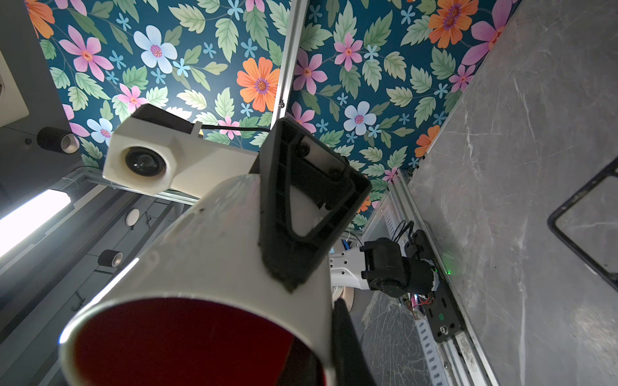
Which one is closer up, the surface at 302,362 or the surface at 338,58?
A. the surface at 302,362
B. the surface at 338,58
A
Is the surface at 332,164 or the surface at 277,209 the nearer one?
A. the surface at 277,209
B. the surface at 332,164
A
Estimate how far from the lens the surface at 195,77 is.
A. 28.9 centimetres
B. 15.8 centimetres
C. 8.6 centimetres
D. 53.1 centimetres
D
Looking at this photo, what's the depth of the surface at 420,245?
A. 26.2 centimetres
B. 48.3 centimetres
B
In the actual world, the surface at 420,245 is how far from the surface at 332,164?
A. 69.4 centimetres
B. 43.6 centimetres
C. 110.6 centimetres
B
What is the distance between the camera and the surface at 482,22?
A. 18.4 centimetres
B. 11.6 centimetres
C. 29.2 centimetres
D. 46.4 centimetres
D
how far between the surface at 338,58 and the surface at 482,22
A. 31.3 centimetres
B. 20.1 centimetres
A
